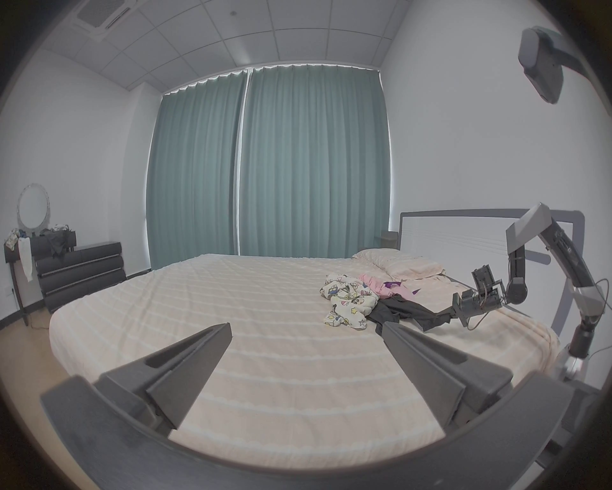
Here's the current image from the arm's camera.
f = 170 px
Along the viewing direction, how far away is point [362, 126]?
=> It's about 1.663 m away.
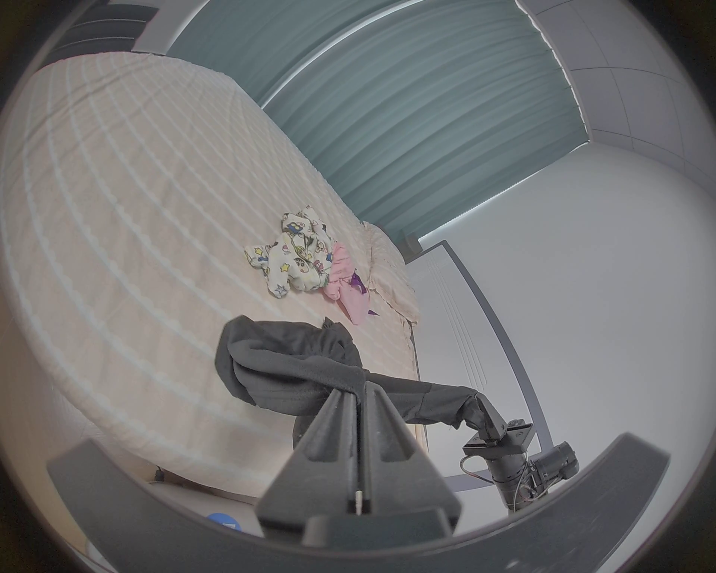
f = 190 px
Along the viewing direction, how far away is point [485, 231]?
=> It's about 1.229 m away.
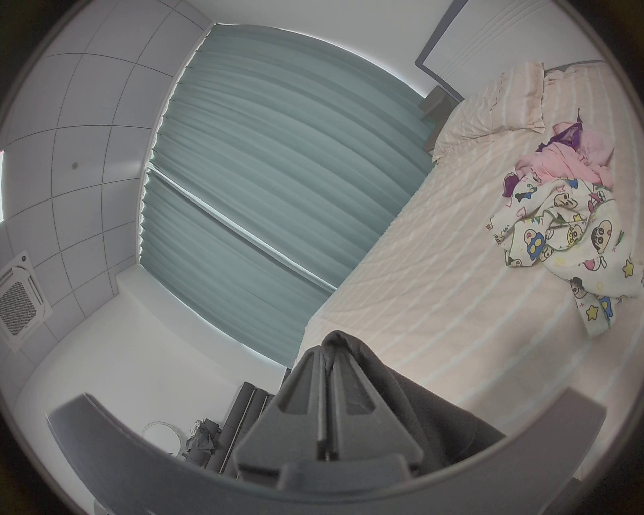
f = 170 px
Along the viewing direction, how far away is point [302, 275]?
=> It's about 1.632 m away.
